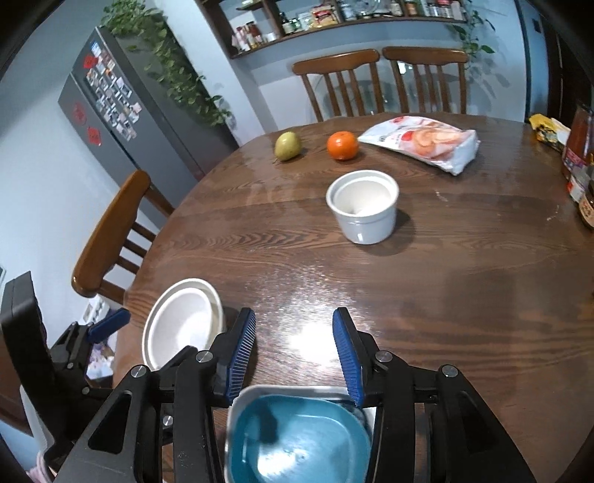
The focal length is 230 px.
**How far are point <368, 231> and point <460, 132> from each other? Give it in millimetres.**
Just about 260 millimetres.

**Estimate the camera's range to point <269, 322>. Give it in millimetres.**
268 millimetres or so.

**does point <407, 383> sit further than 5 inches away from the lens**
nope

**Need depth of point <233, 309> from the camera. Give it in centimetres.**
Roughly 29.8 centimetres.

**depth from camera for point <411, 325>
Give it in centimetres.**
Its depth is about 20.7 centimetres.

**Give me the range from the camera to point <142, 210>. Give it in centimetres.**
The depth is 148.3 centimetres.

